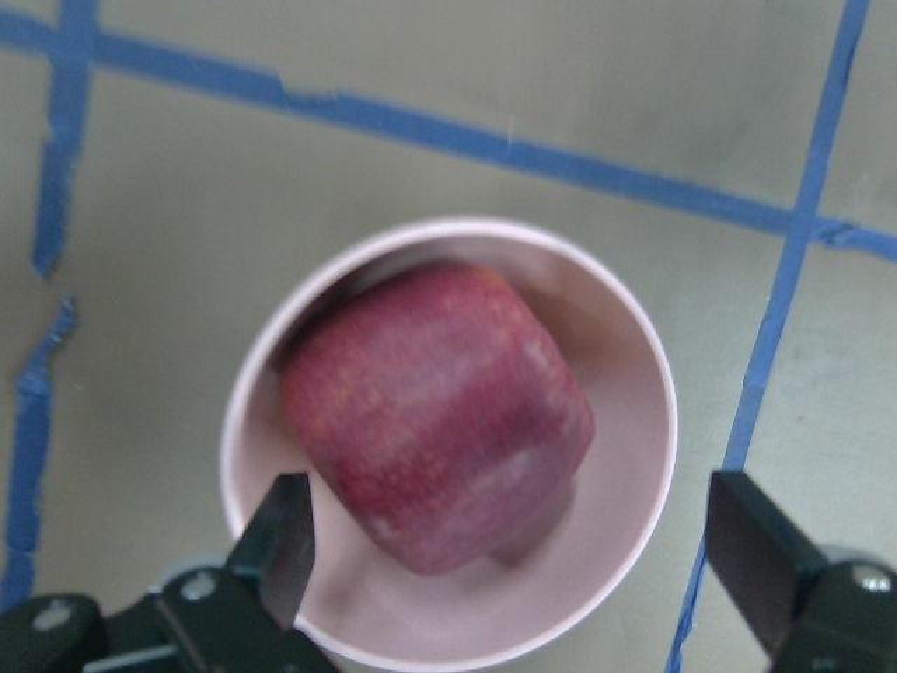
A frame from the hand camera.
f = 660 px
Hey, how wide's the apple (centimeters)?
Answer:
6.4 centimetres.
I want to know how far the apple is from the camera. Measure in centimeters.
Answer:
15.1 centimetres.
